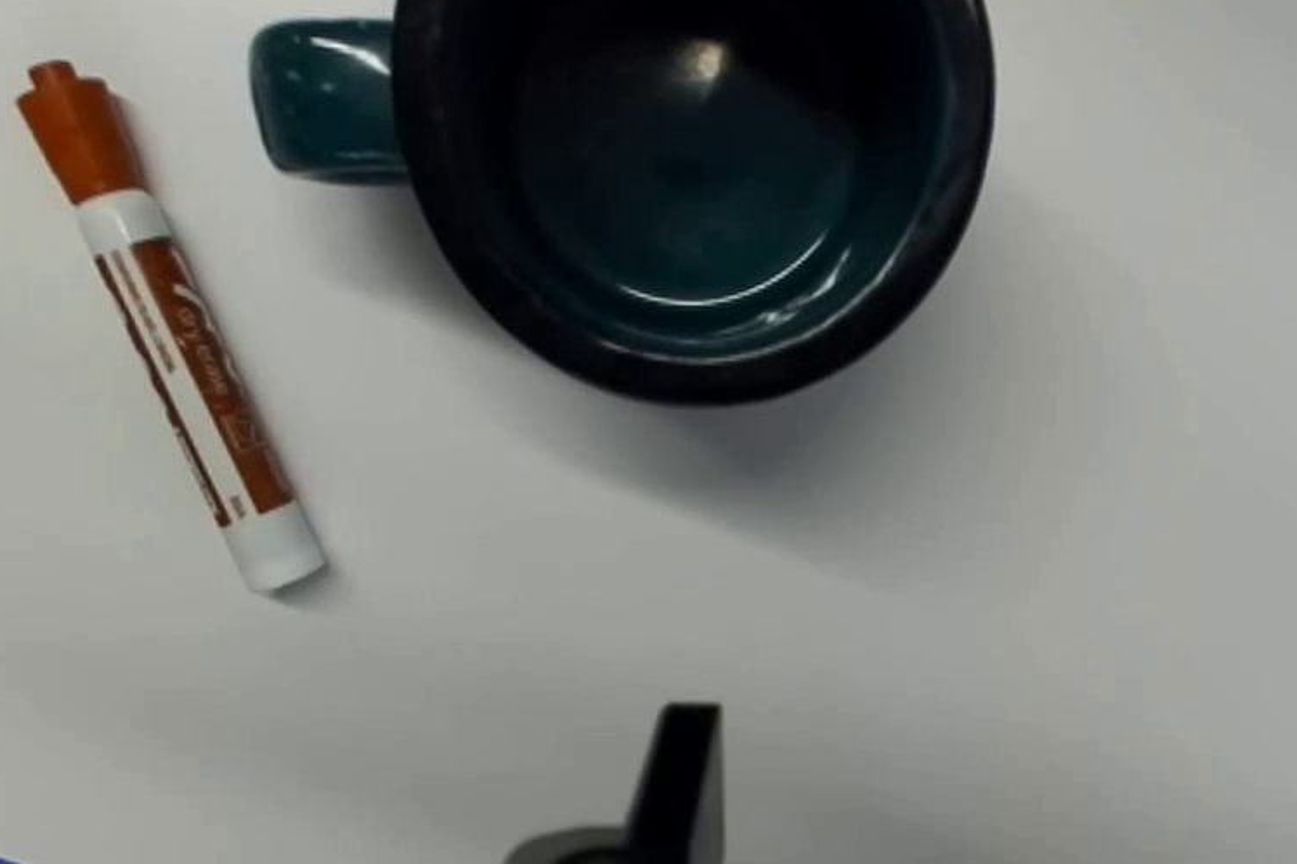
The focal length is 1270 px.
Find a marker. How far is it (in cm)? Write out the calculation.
Location: (195, 361)
Edge pixels: (132, 342), (209, 306)
Apparent size = sqrt((209 - 132)^2 + (342 - 306)^2) = 85 px
True size ≈ 1.8 cm
Depth = focal length * true size / apparent size = 1270 * 1.8 / 85 = 26.9 cm
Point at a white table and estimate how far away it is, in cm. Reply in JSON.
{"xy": [1263, 500], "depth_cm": 34.0}
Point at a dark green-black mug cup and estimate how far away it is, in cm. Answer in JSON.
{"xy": [690, 186], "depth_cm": 28.4}
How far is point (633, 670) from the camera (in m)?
0.33
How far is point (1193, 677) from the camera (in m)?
0.35
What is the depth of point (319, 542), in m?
0.31
